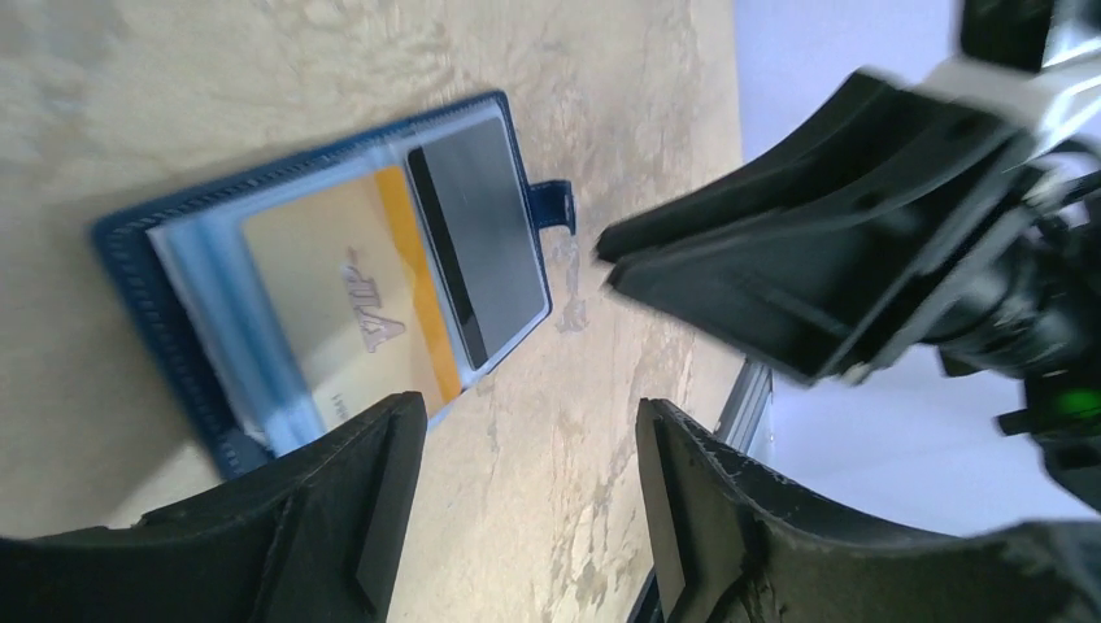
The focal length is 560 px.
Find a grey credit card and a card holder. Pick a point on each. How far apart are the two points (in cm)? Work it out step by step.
Grey credit card: pixel (464, 174), depth ≈ 20.5 cm
Card holder: pixel (422, 146), depth ≈ 18.8 cm
Difference across the image ≈ 1.2 cm
Depth difference = 20.5 - 18.8 = 1.7 cm
Distance = √(difference across the image² + depth difference²) = √(1.2² + 1.7²) = 2.1 cm
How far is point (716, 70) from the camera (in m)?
0.47
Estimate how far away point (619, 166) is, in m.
0.33
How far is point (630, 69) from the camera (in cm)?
33.4
